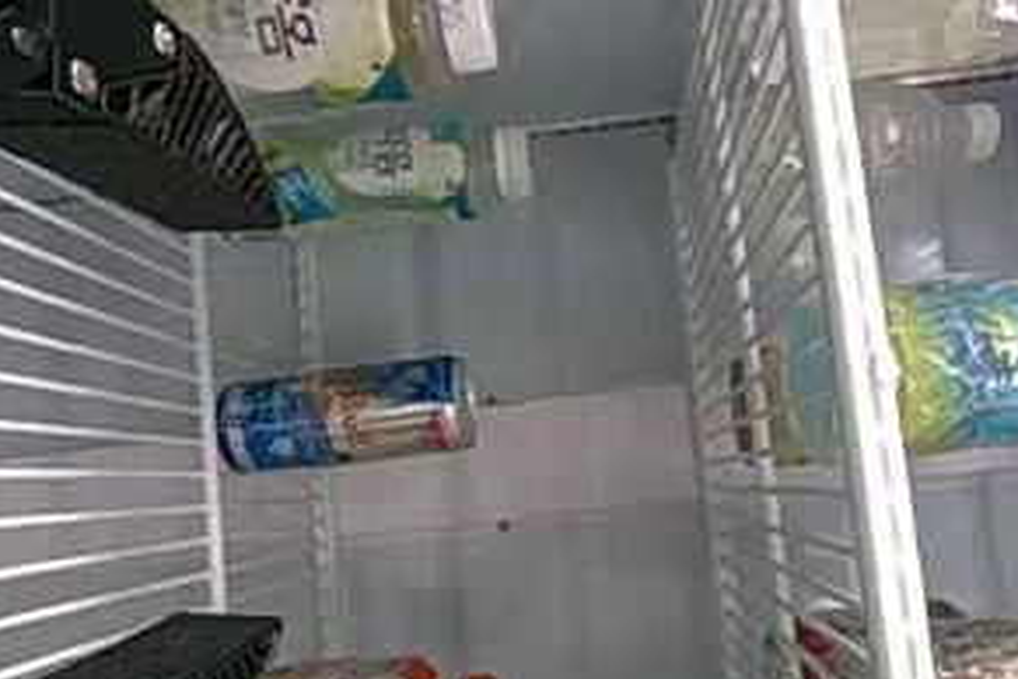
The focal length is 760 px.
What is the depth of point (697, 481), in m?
0.536
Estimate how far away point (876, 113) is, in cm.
37.8
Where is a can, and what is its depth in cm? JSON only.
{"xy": [372, 411], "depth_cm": 39.0}
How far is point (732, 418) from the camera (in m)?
0.428
